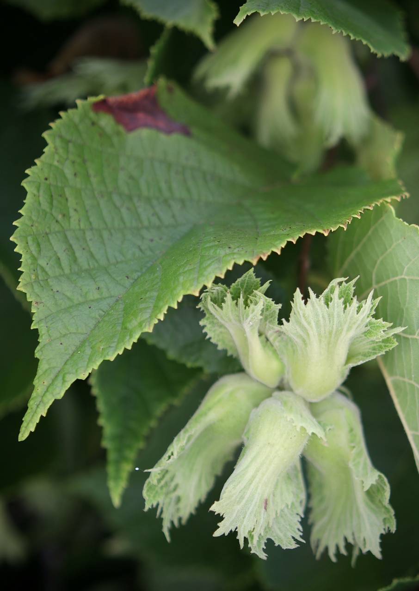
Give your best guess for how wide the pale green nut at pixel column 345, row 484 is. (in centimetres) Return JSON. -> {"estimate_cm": 1.8}
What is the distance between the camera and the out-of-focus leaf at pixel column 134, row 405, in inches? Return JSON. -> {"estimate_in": 10.7}
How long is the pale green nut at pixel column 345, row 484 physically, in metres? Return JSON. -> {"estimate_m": 0.039}
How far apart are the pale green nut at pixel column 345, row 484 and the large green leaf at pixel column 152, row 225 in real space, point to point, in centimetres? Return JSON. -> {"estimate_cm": 7.6}
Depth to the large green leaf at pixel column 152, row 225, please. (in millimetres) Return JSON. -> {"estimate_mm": 233}
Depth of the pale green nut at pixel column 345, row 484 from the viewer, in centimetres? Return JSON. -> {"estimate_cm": 22.3}
